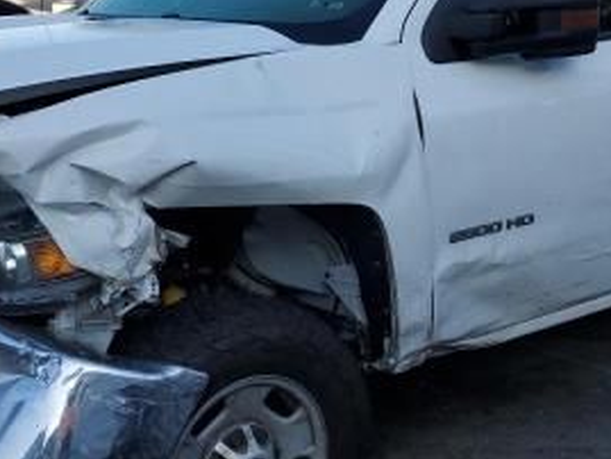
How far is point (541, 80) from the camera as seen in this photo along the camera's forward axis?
3.98 meters

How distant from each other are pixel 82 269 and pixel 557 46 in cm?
166

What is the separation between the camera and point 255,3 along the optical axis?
4.13m

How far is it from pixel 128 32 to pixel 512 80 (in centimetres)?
115

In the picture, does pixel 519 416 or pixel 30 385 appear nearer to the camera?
pixel 30 385

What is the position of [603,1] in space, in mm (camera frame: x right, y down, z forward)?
(1022, -784, 4400)

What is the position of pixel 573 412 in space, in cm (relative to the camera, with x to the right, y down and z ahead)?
(103, 70, 493)

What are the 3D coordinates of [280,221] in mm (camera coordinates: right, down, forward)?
(-69, -22, 3590)

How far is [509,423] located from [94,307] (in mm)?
2280

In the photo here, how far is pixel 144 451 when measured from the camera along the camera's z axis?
9.60 feet

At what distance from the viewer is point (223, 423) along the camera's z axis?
3270 millimetres

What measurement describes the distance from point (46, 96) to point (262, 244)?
2.80ft

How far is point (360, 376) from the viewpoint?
3.51 meters

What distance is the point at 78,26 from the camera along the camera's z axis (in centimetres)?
418

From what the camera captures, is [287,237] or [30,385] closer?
[30,385]

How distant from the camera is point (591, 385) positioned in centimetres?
523

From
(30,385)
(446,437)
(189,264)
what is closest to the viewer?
(30,385)

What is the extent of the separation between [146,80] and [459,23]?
1.09 metres

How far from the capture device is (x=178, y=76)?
3.17m

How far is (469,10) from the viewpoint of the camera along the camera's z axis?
12.4ft

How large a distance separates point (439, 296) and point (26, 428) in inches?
53.7

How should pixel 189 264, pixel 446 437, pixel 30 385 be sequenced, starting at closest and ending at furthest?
1. pixel 30 385
2. pixel 189 264
3. pixel 446 437
